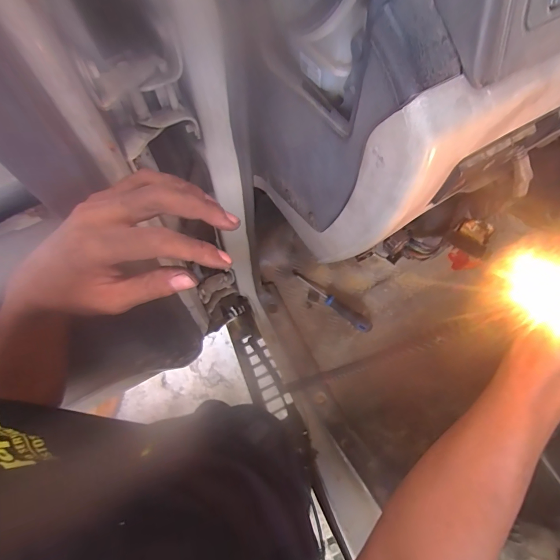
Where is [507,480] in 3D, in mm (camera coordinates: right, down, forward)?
(178, 157, 267)

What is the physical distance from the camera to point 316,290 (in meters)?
0.771

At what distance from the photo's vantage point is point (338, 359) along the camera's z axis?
28.63 inches

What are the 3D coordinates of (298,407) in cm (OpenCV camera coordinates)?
(3.9, 27.2, 72.7)

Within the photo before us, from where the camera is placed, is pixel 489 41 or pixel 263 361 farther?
pixel 263 361

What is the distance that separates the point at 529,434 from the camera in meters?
0.267

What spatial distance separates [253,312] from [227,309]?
75 mm

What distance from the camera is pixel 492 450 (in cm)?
27.4

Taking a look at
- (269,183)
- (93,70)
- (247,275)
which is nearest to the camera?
(93,70)

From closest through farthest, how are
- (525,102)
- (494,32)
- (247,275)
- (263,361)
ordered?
(494,32) → (525,102) → (247,275) → (263,361)

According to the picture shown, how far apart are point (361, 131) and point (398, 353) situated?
596 millimetres

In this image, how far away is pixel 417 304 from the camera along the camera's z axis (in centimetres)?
76.8

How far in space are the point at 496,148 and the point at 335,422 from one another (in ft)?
1.823

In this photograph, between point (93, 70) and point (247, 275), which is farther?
point (247, 275)

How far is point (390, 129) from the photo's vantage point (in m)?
0.191

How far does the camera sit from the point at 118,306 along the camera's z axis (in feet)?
0.806

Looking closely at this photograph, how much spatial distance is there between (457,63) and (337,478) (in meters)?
0.612

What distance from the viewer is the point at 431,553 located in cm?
26.7

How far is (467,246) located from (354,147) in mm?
202

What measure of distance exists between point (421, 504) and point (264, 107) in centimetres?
37.2

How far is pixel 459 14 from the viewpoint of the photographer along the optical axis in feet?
0.535

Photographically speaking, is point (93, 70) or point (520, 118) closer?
point (520, 118)

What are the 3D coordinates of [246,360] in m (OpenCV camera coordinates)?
(-0.098, 0.238, 1.004)
